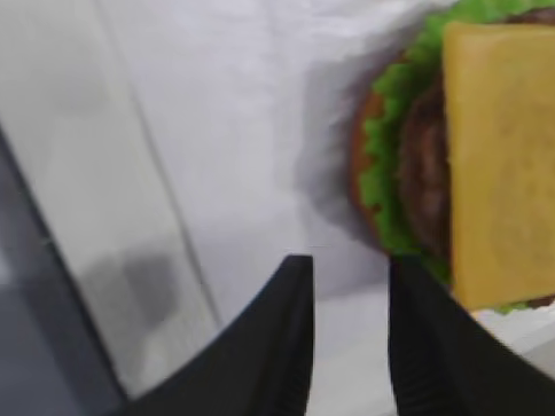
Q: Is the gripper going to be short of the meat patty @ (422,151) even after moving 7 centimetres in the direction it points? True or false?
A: false
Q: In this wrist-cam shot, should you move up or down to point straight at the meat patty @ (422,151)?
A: up
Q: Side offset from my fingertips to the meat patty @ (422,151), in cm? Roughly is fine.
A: right: 2
